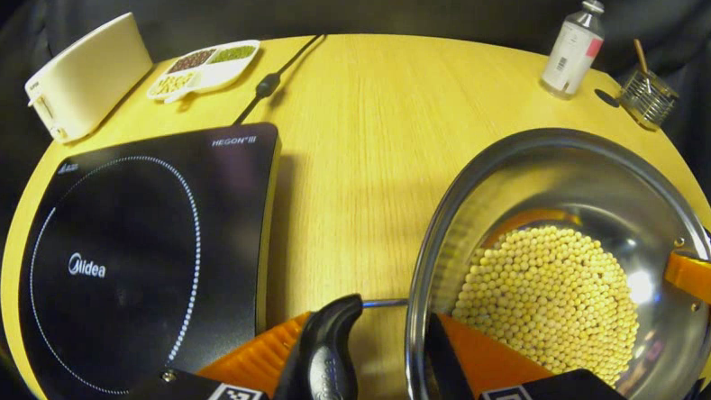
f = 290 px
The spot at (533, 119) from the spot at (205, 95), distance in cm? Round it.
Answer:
39 centimetres
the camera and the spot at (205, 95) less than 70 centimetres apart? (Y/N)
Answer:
Y
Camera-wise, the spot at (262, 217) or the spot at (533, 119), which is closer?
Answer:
the spot at (262, 217)
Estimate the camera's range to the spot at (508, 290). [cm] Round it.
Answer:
16 centimetres
